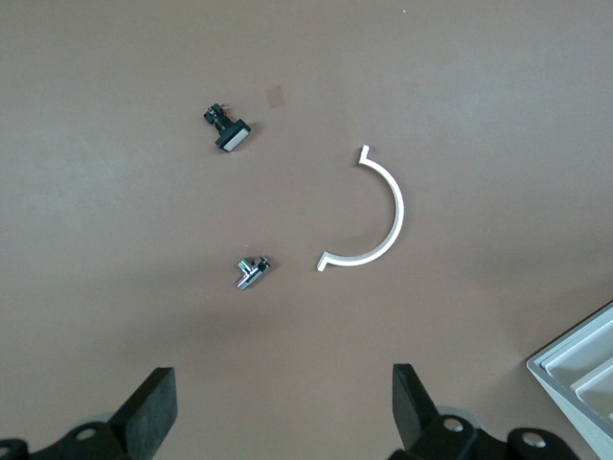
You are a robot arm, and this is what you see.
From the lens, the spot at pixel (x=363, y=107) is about 535 mm away.
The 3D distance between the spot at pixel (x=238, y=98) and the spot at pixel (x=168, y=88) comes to 104 mm.
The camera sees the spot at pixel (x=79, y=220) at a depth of 575 mm.
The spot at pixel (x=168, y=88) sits 541 mm from the camera.
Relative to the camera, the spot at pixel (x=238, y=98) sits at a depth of 539 mm.
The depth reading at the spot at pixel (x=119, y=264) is 583 mm.
